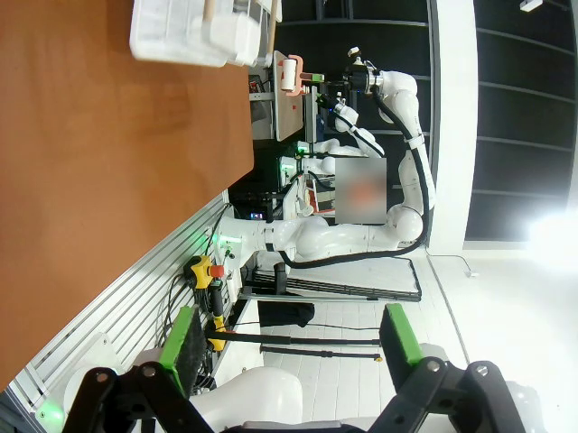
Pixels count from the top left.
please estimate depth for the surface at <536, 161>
About 379 centimetres
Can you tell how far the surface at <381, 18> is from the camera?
About 353 centimetres
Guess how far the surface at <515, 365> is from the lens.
About 245 centimetres
